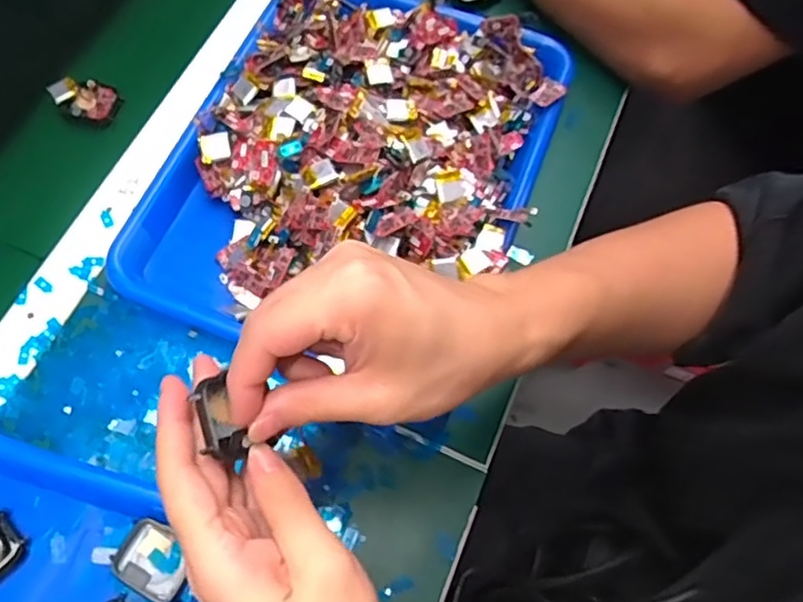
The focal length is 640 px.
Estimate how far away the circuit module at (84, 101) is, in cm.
52.2
